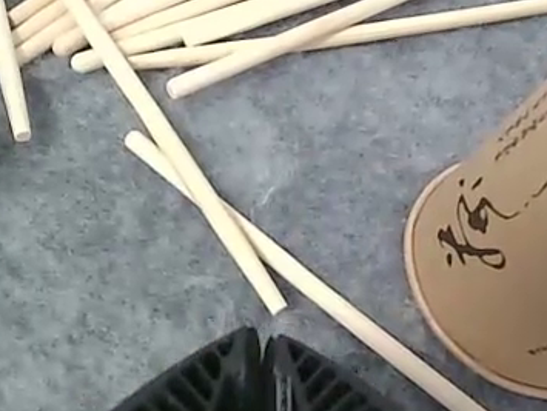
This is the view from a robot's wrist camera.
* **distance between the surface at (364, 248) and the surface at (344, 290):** 1.3 centimeters
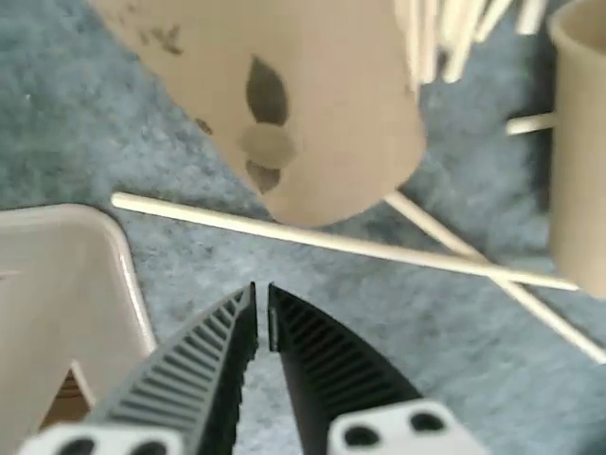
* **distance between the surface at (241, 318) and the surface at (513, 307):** 15.0 centimeters
